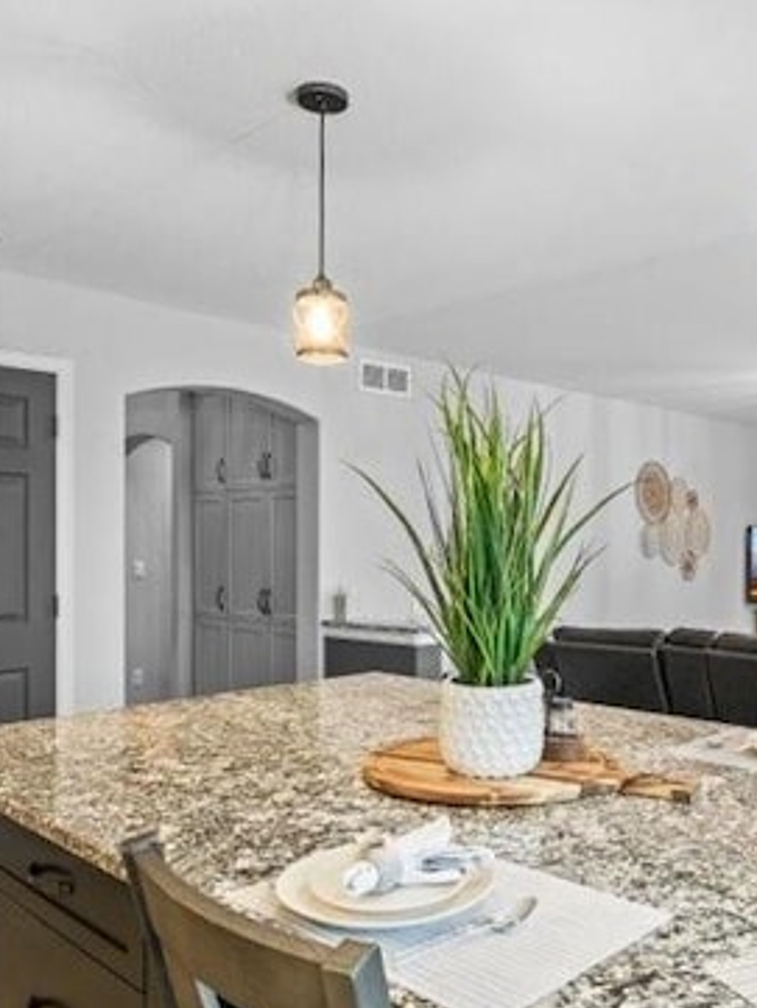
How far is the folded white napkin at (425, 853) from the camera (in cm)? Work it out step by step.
Opposite edges: (350, 895), (479, 848)
True size ≈ 16.5 cm
Size in pixels = √((479 - 350)² + (895 - 848)²) = 137 px
Focal length ≈ 950 px
Depth = focal length · true size / size in pixels = 950 · 16.5 / 137 = 114.4 cm
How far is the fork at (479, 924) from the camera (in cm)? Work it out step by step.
Opposite edges: (433, 944), (537, 899)
True size ≈ 12.8 cm
Size in pixels = √((537 - 433)² + (944 - 899)²) = 113 px
Depth = focal length · true size / size in pixels = 950 · 12.8 / 113 = 107.6 cm
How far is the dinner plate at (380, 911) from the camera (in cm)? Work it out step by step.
Opposite edges: (274, 880), (476, 904)
True size ≈ 23.2 cm
Size in pixels = √((476 - 274)² + (904 - 880)²) = 203 px
Depth = focal length · true size / size in pixels = 950 · 23.2 / 203 = 108.6 cm
